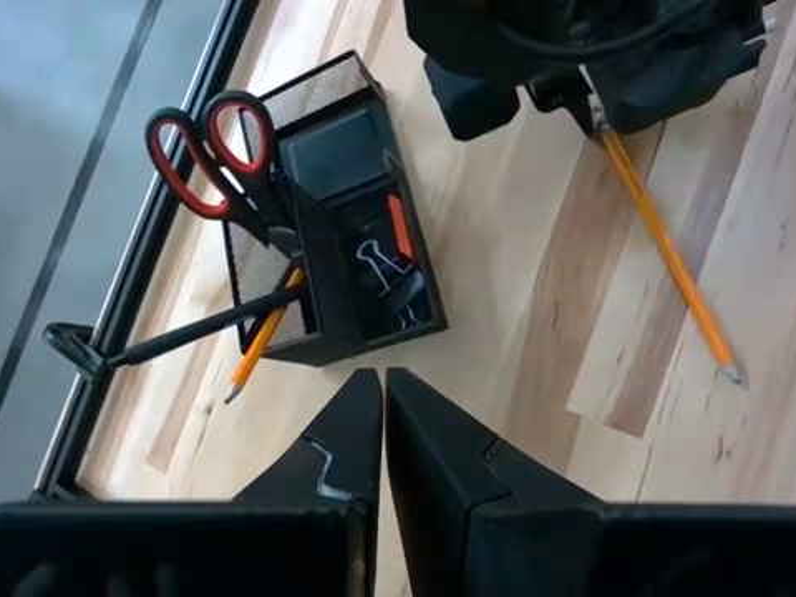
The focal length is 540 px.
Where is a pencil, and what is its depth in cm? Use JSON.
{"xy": [624, 165], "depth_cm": 34.2}
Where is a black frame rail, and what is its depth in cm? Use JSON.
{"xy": [57, 481], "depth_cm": 47.6}
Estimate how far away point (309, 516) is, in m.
0.04
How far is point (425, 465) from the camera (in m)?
0.07
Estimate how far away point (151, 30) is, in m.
1.85
